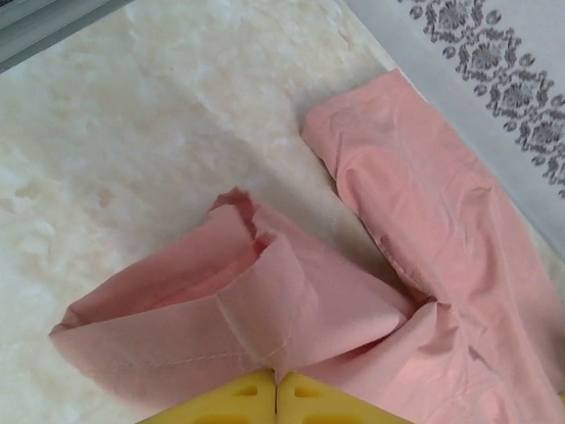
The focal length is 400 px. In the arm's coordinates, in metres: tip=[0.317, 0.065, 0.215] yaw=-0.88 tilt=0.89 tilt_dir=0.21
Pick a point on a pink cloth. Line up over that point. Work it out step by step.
Pink cloth: pixel (467, 357)
Going straight down, the gripper lands at: (121, 378)
Offset right in the picture ≈ 0.291 m
Offset up in the picture ≈ 0.019 m
Picture right, in the arm's axes = (cos(yaw), sin(yaw)) = (cos(-0.88), sin(-0.88)) = (0.637, -0.771)
Picture up, in the arm's axes = (-sin(yaw), cos(yaw)) = (0.771, 0.637)
Move = offset right · picture right + offset up · picture up = 0.291 · (0.637, -0.771) + 0.019 · (0.771, 0.637) = (0.200, -0.212) m
New position = tip + move = (0.317, 0.065) + (0.200, -0.212) = (0.517, -0.147) m
Distance to move = √(0.200² + (-0.212)²) = 0.291 m
Lined up already (within 0.02 m)? 0.291 ≥ 0.02, so no
